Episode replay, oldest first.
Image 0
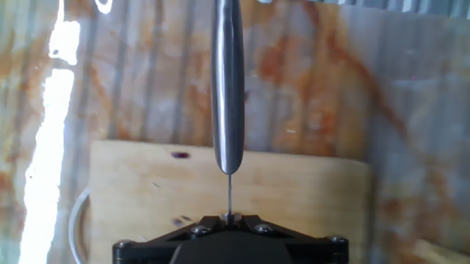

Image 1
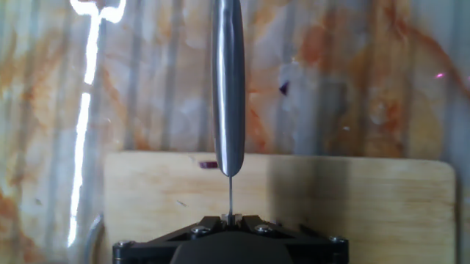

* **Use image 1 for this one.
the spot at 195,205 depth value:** 0.326 meters
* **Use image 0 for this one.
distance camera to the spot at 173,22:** 0.417 meters
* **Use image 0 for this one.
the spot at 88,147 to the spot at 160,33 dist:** 0.171 meters
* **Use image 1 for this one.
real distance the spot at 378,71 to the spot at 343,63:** 0.034 meters
